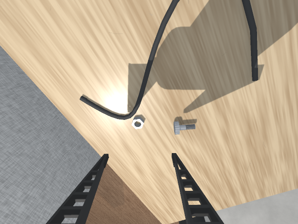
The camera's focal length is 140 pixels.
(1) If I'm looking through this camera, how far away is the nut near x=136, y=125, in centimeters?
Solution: 21.2 cm
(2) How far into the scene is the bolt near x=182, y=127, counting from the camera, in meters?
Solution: 0.202 m
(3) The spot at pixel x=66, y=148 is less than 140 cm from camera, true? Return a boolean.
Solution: true
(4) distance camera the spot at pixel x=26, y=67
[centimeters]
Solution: 18.1 cm
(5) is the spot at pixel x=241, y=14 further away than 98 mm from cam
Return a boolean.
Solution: true
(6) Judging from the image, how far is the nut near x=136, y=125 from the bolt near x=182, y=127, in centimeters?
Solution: 6.8 cm
